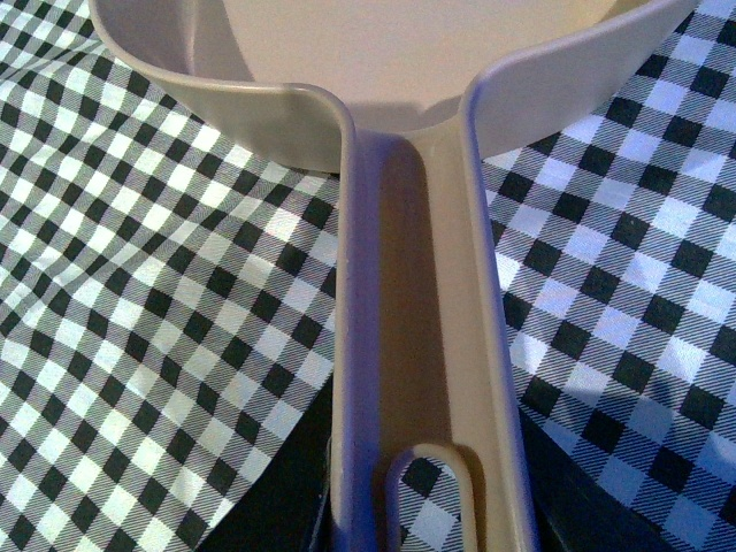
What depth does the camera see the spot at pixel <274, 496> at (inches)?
2.5 inches

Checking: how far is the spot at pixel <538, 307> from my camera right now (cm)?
14.8 centimetres

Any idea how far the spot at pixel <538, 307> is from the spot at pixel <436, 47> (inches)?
4.5 inches

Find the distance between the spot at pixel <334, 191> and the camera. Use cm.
17.6 centimetres

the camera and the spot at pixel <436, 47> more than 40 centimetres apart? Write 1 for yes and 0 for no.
0

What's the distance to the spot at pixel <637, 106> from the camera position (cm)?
15.8 centimetres

